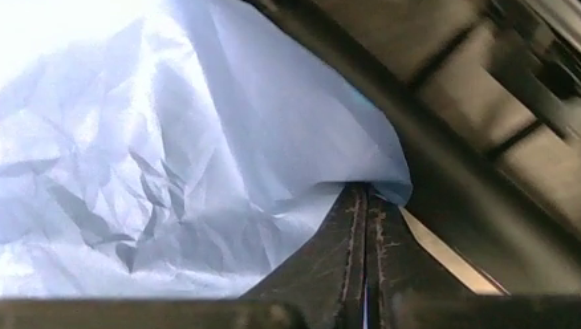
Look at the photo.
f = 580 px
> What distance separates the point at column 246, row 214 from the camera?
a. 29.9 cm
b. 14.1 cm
b. 14.1 cm
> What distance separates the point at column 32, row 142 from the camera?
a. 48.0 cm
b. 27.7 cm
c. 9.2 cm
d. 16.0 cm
d. 16.0 cm
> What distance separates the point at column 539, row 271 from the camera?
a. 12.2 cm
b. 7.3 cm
a. 12.2 cm
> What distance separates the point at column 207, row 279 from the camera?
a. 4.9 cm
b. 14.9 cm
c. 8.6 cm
b. 14.9 cm
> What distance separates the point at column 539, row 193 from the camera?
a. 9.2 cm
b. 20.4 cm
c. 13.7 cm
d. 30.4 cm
c. 13.7 cm
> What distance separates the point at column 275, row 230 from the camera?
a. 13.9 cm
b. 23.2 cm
a. 13.9 cm
